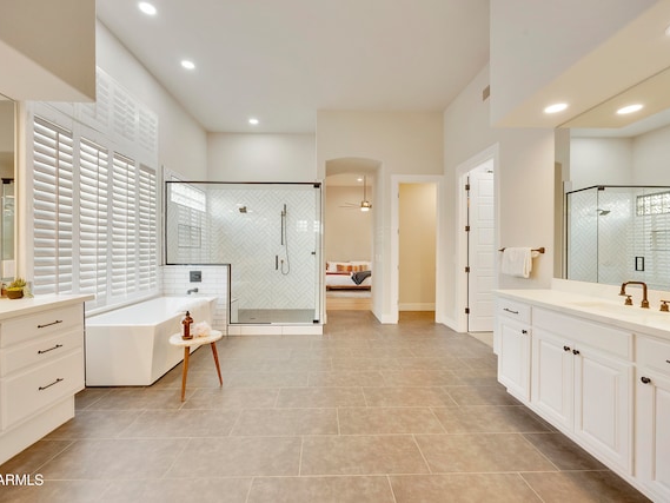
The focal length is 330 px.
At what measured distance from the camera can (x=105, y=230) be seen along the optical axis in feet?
10.4

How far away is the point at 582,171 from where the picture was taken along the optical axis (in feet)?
8.07

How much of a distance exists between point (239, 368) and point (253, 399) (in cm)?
75

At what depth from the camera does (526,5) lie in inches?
84.2

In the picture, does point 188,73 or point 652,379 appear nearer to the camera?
point 652,379

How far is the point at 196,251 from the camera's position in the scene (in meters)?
4.92

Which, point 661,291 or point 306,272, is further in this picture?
point 306,272

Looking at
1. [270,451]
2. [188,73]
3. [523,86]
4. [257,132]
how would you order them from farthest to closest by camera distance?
[257,132] → [188,73] → [523,86] → [270,451]

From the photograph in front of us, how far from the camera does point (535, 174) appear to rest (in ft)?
9.88

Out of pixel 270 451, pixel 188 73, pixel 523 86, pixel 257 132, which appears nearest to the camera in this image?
pixel 270 451

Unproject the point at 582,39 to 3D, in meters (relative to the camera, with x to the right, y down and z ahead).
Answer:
(1.30, -1.11, 1.72)

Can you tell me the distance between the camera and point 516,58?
231cm

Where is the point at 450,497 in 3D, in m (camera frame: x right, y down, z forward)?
(0.54, 1.16, 1.54)

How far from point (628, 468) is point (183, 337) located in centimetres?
288

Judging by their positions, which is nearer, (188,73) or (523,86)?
(523,86)

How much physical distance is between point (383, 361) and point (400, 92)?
11.4ft

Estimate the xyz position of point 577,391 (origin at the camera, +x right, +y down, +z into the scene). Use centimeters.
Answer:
(133, 77, 180)

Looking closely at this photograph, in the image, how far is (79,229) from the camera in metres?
2.83

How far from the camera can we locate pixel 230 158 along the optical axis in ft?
19.7

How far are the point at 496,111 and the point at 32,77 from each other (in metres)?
3.15

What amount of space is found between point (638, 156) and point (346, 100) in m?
3.54

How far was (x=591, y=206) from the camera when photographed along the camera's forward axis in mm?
2373

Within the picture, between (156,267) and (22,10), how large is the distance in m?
2.90
